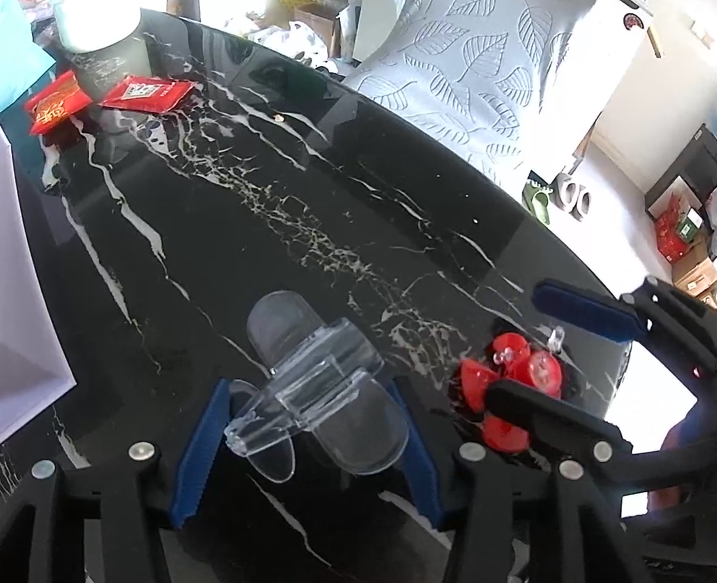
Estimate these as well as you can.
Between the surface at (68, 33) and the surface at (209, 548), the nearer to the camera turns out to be the surface at (209, 548).
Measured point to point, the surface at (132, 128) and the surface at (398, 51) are 73.2 cm apart.
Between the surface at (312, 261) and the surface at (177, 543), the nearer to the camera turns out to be the surface at (177, 543).
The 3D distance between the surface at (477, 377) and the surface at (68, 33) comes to 45.7 cm.
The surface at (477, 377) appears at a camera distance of 13.9 cm.
